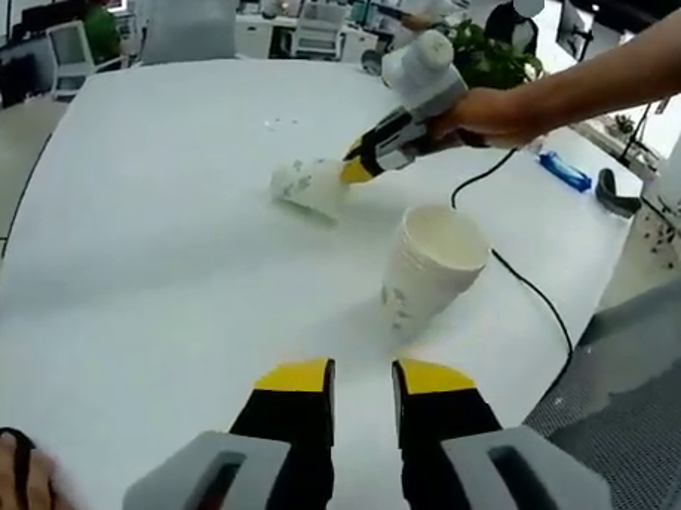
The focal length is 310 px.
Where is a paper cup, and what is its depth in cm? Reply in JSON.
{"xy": [310, 184], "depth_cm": 35.4}
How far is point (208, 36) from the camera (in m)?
1.205
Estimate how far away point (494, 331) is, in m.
0.303
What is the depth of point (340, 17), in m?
2.785
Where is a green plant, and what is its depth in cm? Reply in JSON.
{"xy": [488, 64], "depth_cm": 72.4}
